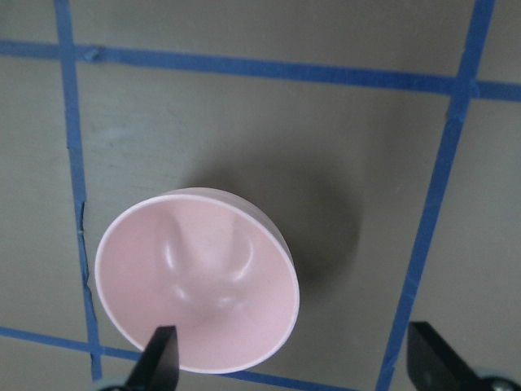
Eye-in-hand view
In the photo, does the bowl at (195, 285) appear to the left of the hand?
yes

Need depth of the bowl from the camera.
27.4 cm

